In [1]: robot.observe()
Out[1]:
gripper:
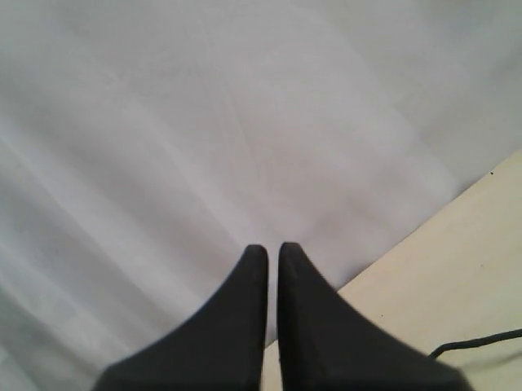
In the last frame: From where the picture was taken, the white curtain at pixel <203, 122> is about fifty-nine centimetres away.
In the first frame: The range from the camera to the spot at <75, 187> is sixty-two centimetres.
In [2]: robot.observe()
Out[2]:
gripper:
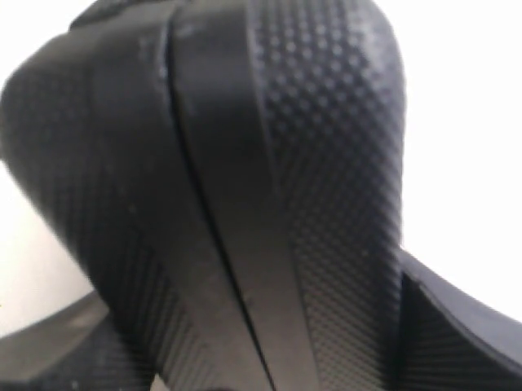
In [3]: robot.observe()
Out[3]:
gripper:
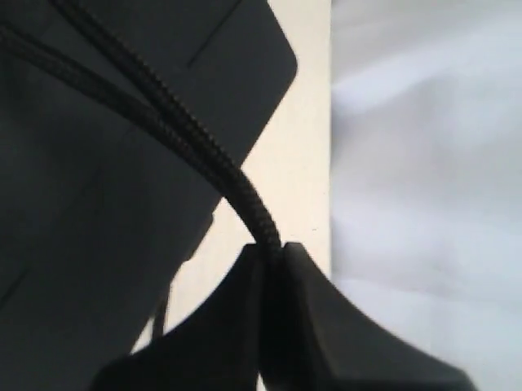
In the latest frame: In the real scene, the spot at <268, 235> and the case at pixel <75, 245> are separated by eight centimetres, point to point.
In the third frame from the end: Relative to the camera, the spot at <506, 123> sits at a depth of fifty-nine centimetres.
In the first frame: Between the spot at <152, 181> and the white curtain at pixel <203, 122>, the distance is thirteen centimetres.
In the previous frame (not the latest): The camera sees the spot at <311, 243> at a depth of seven centimetres.
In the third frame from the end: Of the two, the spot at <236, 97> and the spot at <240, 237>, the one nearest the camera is the spot at <236, 97>.
